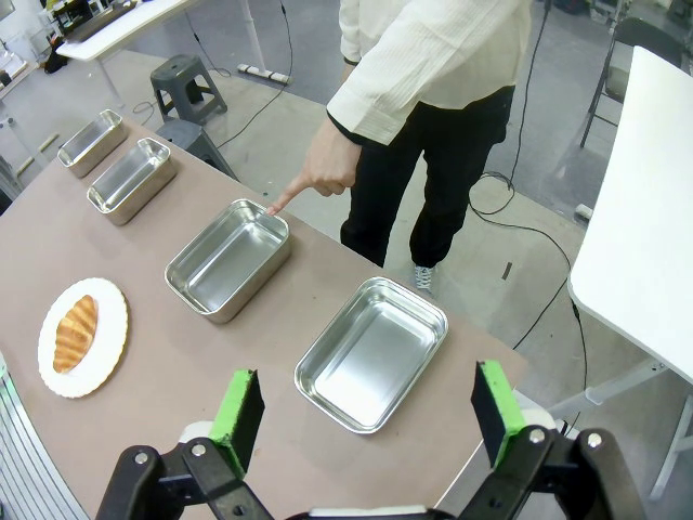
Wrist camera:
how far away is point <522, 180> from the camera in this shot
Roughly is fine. 6 ft.
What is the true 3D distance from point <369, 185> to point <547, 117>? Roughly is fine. 5 ft.
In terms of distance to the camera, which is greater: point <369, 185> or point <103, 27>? Point <103, 27>.
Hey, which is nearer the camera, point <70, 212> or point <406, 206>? Point <70, 212>.
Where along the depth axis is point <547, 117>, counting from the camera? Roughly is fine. 7 ft.
